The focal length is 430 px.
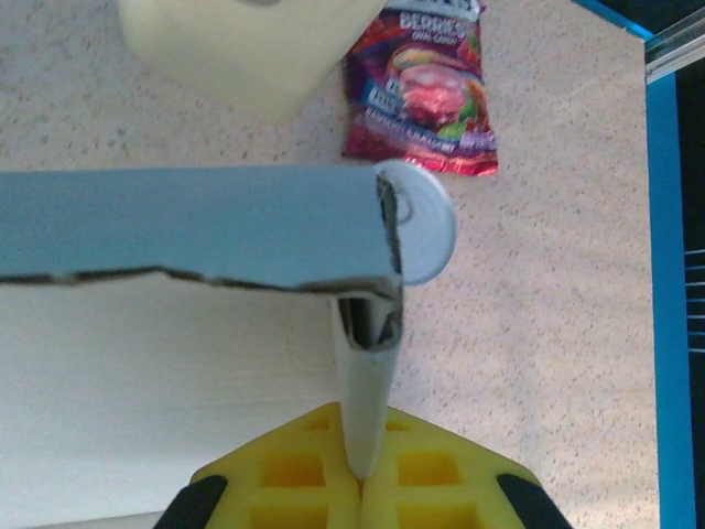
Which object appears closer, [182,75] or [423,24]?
[182,75]

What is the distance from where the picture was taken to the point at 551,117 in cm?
41.2

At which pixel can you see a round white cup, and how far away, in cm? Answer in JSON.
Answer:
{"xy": [427, 226], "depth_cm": 26.0}

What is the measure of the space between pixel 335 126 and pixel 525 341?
23.5 cm

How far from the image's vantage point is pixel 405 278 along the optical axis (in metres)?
0.250

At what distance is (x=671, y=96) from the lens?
1.733 feet

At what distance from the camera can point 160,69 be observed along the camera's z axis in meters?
0.259

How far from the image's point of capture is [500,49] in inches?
15.47

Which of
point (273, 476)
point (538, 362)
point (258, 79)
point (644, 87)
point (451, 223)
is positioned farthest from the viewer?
point (644, 87)

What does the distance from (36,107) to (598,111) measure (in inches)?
19.05

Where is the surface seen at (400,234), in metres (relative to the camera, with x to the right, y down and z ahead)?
(0.027, -0.020, 0.252)

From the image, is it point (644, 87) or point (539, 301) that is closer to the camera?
point (539, 301)

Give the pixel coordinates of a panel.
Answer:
(198, 226)

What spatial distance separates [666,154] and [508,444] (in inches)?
16.10

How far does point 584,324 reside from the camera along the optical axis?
0.398m

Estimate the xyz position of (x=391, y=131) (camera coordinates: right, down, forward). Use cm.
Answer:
(2.6, -9.6, 30.1)

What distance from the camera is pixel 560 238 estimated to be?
0.397 meters

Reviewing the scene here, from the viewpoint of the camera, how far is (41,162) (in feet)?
0.760

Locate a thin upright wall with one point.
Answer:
(364, 397)

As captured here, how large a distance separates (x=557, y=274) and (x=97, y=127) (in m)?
0.373
